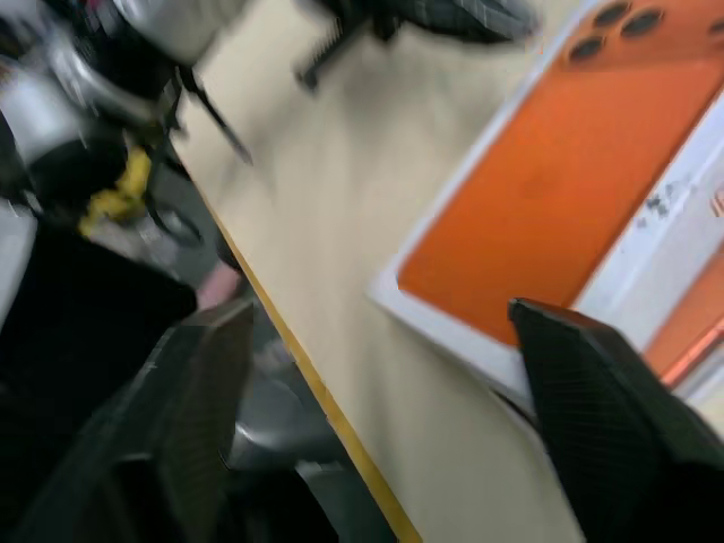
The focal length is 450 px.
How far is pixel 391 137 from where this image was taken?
0.270 m

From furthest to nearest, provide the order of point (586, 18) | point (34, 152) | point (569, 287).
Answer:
point (34, 152) > point (586, 18) > point (569, 287)

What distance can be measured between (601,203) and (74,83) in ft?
0.930

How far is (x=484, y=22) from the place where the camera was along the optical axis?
16.1 cm

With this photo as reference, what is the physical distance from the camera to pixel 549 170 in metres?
0.135

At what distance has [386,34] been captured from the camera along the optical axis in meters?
0.215

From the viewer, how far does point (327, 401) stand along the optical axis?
198mm

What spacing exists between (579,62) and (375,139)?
0.479 ft

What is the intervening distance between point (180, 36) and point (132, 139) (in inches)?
3.02

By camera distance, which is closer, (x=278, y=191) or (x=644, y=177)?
(x=644, y=177)

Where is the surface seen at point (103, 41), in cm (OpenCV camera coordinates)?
(-14.2, -12.8, 24.5)

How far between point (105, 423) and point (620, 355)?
7.5 centimetres

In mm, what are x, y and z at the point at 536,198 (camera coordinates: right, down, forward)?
(54, -22, 133)

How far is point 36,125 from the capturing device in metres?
0.256

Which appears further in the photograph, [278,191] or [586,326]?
[278,191]

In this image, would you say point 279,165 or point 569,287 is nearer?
point 569,287

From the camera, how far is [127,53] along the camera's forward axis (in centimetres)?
25.0

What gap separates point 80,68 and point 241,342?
244 millimetres

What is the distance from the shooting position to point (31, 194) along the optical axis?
0.281 m

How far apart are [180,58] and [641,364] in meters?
0.283

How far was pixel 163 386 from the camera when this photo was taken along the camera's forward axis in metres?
0.063

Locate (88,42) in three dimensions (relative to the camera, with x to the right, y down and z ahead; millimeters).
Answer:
(-150, -128, 246)

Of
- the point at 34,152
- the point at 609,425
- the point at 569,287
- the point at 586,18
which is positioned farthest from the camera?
the point at 34,152
